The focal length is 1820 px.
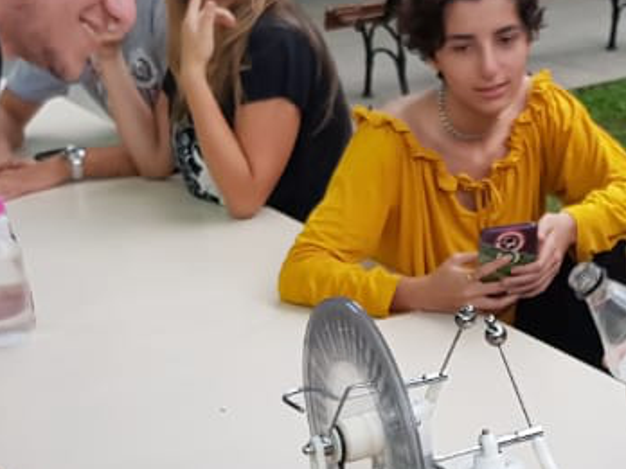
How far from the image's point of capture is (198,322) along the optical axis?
2.91m

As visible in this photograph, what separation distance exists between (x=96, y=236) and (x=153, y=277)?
13.1 inches

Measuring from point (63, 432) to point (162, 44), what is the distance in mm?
1524

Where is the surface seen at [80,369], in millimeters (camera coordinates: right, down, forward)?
(-342, 202, 2759)

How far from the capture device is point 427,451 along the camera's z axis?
166 centimetres

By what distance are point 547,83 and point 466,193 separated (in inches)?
10.1

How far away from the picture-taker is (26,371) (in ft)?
9.11

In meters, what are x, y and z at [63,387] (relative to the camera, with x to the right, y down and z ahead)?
(-0.36, 0.22, 2.69)

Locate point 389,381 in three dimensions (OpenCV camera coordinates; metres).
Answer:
(0.07, 0.13, 1.60)

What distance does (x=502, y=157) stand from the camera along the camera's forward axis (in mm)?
3104

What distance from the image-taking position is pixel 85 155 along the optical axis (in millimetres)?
3920

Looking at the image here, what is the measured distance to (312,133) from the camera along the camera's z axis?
12.0 feet

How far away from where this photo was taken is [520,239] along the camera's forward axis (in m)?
2.79

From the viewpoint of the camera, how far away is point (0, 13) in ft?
5.82

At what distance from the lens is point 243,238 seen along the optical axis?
3.39 meters
